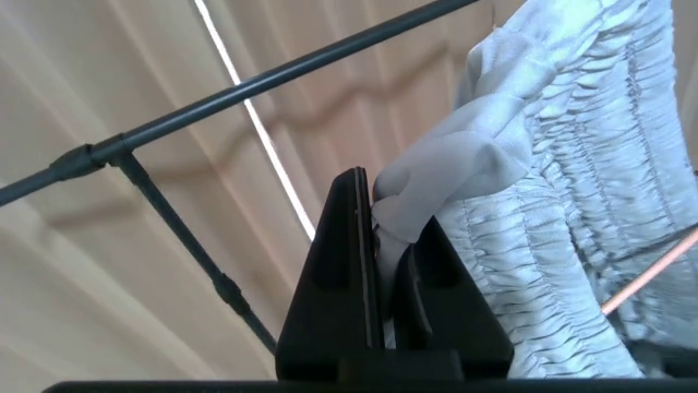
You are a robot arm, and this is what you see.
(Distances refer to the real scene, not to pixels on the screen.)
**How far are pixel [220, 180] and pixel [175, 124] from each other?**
310 millimeters

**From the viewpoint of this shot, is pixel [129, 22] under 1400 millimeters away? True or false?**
True

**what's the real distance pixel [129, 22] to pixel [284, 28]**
244 millimeters

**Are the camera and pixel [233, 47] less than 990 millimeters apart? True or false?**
True

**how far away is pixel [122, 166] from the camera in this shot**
472 millimeters

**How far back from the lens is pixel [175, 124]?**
470 millimeters

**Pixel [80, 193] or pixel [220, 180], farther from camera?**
Pixel [220, 180]

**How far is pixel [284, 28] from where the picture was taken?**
637 millimeters

